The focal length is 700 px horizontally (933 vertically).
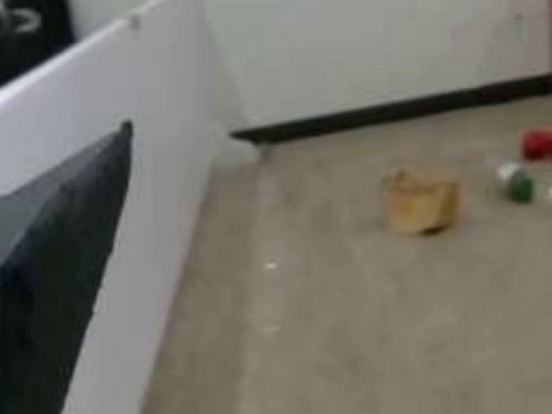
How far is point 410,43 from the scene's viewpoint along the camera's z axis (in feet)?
6.792

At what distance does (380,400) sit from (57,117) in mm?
510

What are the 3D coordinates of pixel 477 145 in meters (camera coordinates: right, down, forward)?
(0.535, -0.122, 1.786)

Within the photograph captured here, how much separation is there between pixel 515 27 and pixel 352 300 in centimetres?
115.0

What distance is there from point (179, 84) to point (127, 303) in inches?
26.64

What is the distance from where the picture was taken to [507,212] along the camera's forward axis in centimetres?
141.7

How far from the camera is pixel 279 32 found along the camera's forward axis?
2.074 m

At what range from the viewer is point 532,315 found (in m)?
1.071

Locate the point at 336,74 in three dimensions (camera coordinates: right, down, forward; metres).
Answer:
(0.188, -0.304, 2.094)

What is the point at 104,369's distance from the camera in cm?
89.1

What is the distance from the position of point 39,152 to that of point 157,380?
1.490ft

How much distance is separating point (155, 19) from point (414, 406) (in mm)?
814

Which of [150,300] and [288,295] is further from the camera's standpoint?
[288,295]

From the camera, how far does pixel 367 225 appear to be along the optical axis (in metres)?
1.496

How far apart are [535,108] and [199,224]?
100.7 cm

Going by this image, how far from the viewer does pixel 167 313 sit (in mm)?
1254

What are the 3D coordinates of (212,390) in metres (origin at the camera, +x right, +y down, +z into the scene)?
(-0.093, 0.209, 1.080)

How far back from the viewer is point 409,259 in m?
1.317

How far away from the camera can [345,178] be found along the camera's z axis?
176.8 centimetres
